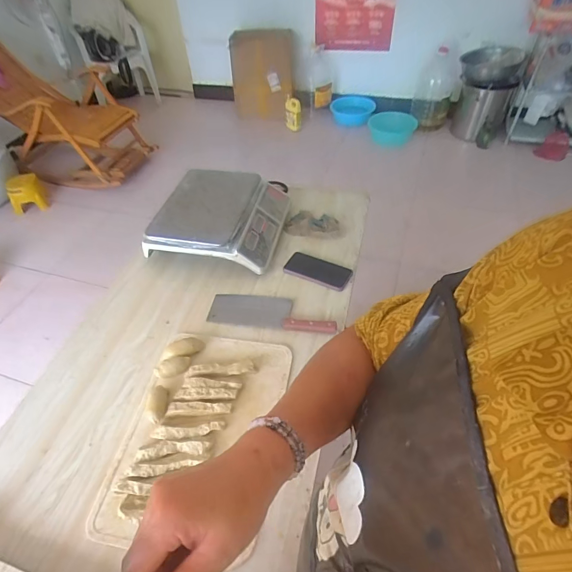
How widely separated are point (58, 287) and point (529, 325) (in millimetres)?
2091

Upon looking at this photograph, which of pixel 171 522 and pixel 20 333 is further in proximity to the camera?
pixel 20 333

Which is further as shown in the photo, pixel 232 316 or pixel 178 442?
pixel 232 316

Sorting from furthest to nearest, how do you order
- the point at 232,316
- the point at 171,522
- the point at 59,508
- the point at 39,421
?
the point at 232,316
the point at 39,421
the point at 59,508
the point at 171,522

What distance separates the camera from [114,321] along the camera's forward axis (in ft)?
2.873

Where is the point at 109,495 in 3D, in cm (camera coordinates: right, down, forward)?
(-29.5, 34.9, 60.1)

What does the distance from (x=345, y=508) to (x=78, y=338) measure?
2.464ft

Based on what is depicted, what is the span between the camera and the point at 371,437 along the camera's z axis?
0.988ft

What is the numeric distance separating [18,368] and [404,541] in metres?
1.858

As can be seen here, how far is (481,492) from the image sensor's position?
20.1cm

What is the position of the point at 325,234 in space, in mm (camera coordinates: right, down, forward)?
(107, -136, 1071)

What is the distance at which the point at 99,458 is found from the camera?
651 mm

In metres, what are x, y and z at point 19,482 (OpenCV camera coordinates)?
(-0.457, 0.339, 0.616)

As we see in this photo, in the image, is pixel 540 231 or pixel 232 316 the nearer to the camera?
pixel 540 231

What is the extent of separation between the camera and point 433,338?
12.02 inches

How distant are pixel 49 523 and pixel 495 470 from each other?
68.1 centimetres

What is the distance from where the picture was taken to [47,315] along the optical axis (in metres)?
1.776

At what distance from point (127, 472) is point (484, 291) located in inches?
24.09

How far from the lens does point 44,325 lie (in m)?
1.746

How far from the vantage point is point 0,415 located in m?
1.464

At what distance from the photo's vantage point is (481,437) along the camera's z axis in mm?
218

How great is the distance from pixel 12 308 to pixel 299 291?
5.215 ft

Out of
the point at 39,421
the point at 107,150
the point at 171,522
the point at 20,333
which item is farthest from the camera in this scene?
the point at 107,150
